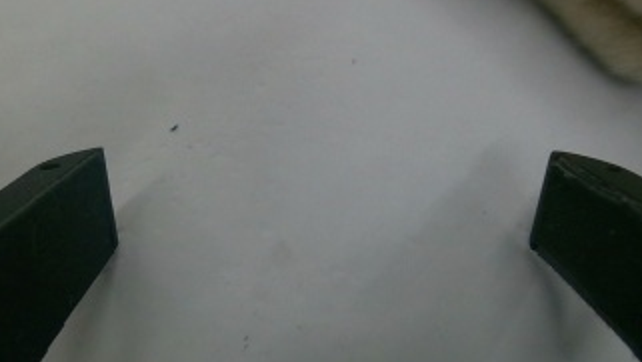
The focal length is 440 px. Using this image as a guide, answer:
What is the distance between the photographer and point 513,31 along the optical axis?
0.422ft

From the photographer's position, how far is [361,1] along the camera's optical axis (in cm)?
12.9

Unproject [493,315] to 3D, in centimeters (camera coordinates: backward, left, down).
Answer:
(-9.5, -3.7, 2.9)

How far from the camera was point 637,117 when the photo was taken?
120mm

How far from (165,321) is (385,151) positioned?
2.52 inches

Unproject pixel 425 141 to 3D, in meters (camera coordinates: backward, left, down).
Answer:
(-0.111, -0.026, -0.010)

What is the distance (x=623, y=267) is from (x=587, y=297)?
0.035 feet

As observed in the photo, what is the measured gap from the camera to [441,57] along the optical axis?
0.12 m

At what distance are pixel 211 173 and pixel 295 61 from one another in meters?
0.04

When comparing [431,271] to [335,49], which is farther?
[335,49]

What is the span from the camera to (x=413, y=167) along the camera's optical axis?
0.11 m

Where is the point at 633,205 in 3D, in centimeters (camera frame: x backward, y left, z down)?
(-6.6, -4.6, 0.4)

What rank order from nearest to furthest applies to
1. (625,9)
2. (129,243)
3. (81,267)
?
(81,267)
(129,243)
(625,9)

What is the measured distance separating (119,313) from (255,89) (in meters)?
0.06

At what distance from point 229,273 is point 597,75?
4.45 inches

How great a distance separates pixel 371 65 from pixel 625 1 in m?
0.07

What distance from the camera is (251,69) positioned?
0.12 m

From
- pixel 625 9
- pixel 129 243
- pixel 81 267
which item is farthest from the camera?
pixel 625 9

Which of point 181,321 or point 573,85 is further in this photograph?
point 573,85

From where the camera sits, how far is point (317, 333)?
0.09 meters

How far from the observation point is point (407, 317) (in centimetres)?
9.4

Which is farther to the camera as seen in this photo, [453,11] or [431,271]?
[453,11]

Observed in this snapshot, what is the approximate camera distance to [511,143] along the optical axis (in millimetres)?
113
